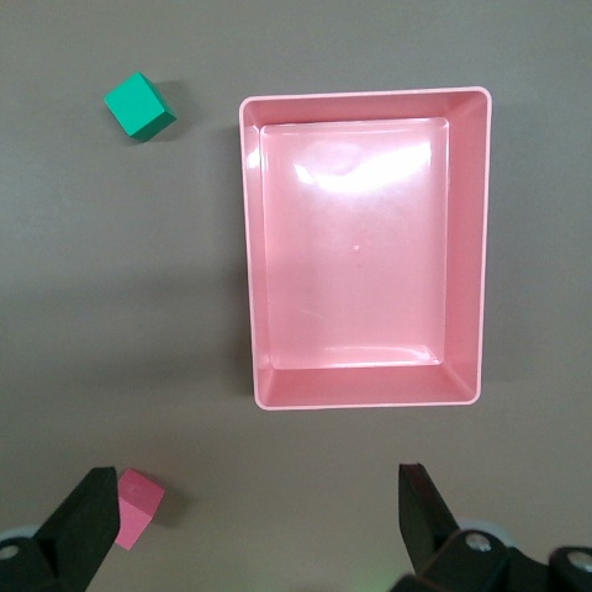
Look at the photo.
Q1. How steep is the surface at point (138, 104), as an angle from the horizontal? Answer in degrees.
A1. 1

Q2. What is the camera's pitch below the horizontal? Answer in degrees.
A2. 78

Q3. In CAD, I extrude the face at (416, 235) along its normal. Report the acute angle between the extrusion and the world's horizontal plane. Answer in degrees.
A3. 89

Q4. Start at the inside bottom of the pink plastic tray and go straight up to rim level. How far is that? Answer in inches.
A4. 4

